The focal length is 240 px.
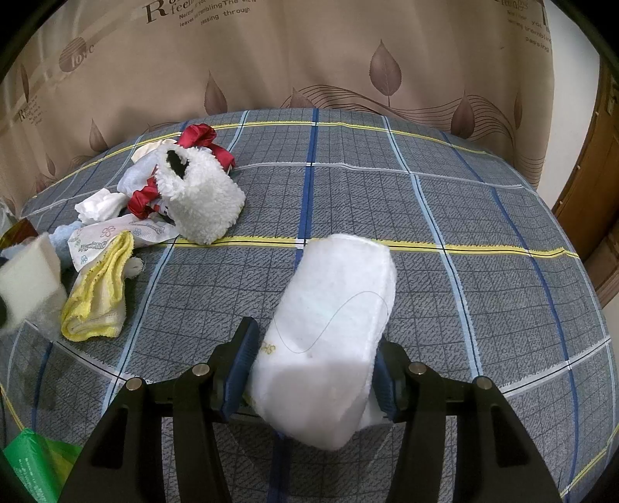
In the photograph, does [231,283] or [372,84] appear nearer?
[231,283]

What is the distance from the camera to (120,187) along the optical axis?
16.4cm

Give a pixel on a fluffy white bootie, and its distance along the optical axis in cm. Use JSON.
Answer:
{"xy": [201, 197], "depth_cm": 13.5}

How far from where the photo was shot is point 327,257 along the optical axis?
96 mm

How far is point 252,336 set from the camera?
0.326 ft

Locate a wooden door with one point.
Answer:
(596, 186)

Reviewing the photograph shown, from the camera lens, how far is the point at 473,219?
0.581ft

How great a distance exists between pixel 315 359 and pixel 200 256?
116 millimetres

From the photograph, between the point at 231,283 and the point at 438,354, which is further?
the point at 231,283

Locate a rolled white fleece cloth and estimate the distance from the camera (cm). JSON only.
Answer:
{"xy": [333, 329], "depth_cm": 8.4}

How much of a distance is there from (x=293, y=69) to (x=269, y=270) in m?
0.307

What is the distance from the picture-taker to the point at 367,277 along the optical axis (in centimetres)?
8.9

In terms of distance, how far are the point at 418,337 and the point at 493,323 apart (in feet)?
0.194

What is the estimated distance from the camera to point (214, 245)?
16.2 cm

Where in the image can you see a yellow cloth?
[99,298]

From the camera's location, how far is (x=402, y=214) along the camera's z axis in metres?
0.181

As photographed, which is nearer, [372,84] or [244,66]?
[244,66]

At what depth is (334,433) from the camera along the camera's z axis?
6.5 cm

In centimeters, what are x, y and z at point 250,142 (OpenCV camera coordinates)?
(-7.3, -15.2, 26.6)

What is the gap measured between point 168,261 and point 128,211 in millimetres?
111

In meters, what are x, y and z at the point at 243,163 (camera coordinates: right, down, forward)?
(-0.071, -0.109, 0.236)

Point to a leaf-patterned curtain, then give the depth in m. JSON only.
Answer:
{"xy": [310, 58], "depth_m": 0.247}
